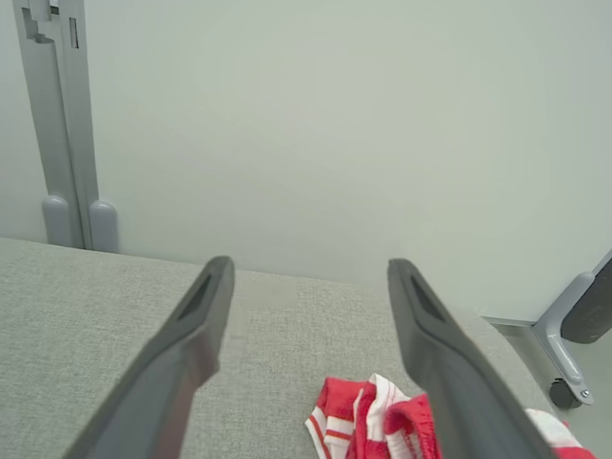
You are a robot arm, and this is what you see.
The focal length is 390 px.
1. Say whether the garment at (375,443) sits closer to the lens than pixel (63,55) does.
yes
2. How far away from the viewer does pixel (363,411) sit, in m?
about 0.240m
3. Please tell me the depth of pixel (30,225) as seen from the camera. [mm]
about 629mm
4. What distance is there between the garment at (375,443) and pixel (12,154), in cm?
about 62.1cm
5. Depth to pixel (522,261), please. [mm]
about 775mm
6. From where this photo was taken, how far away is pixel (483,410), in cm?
about 6.6cm
